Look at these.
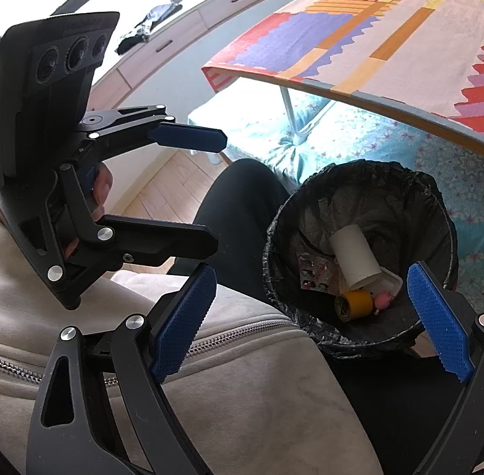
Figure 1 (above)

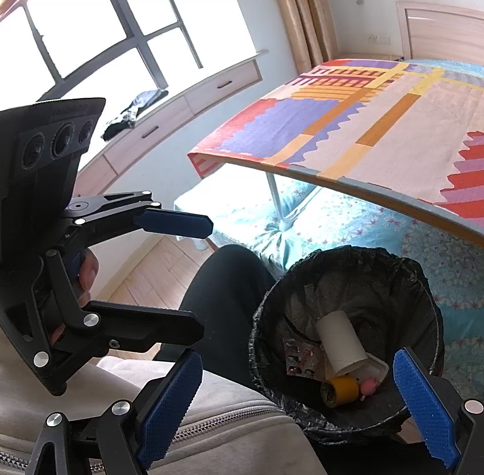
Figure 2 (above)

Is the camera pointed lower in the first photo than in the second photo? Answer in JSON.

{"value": "yes"}

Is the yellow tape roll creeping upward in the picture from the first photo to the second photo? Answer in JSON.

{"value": "no"}

